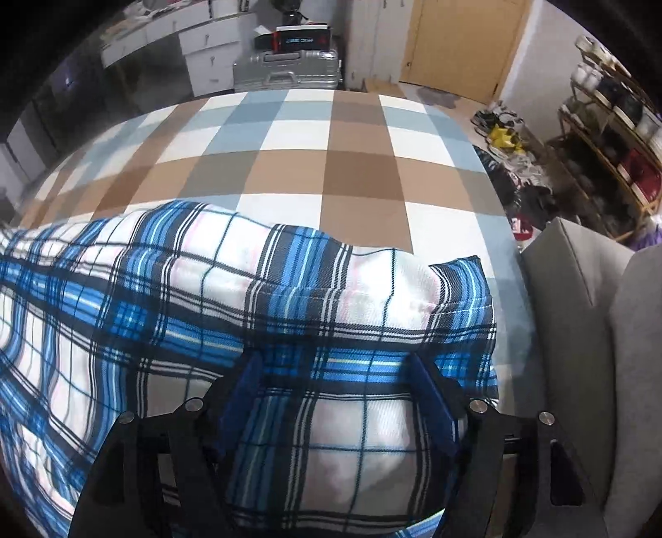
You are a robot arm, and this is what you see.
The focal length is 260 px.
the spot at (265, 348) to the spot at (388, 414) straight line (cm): 6.4
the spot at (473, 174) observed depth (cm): 20.1
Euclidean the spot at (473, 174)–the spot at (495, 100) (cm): 177.6
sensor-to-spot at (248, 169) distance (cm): 17.3
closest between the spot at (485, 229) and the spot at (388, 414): spot at (388, 414)
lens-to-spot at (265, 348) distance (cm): 10.9
